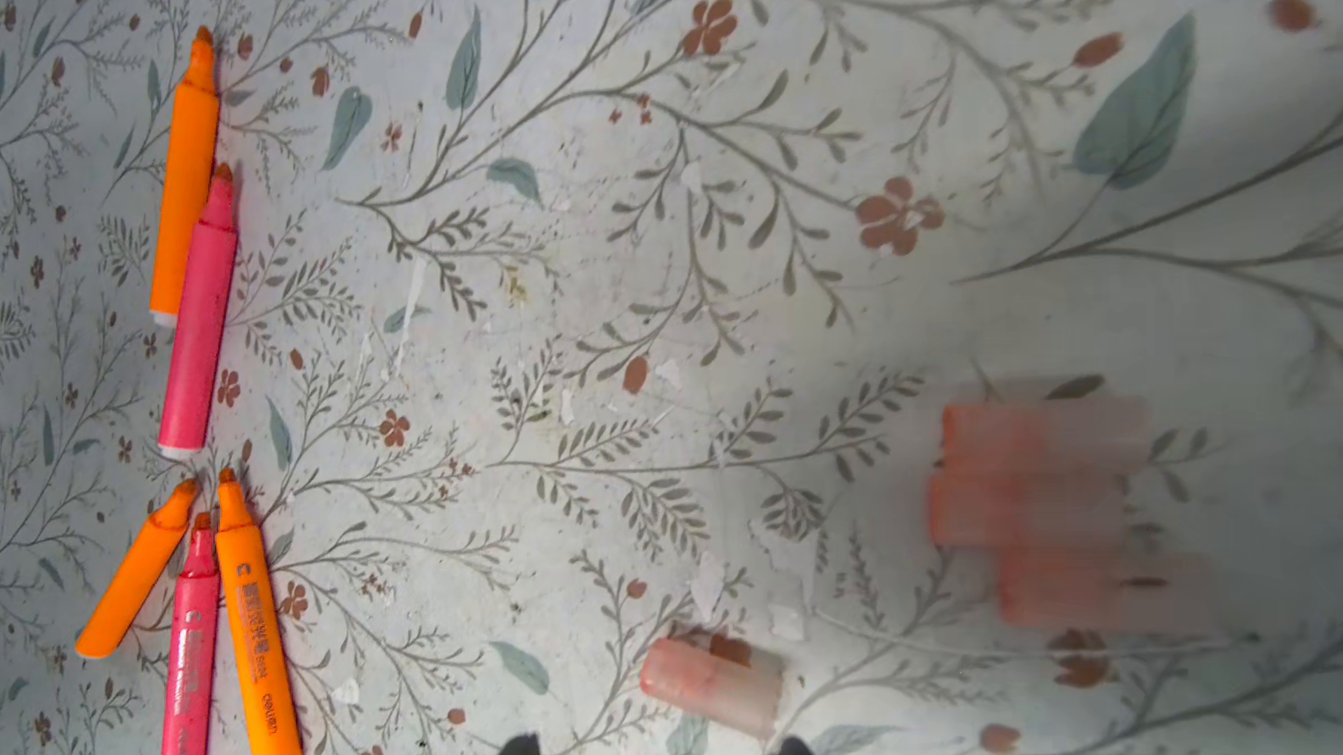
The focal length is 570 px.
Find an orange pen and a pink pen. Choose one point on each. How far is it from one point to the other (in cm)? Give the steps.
Orange pen: at (242, 557), depth ≈ 23.6 cm
Pink pen: at (186, 413), depth ≈ 25.3 cm
Gap across the image ≈ 6.8 cm
Depth gap = 25.3 − 23.6 = 1.7 cm
Straight-line distance = √(gap across the image² + depth gap²) = √(6.8² + 1.7²) = 7.0 cm
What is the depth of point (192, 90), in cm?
24.7
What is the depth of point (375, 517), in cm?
21.8
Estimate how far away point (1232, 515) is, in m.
0.116
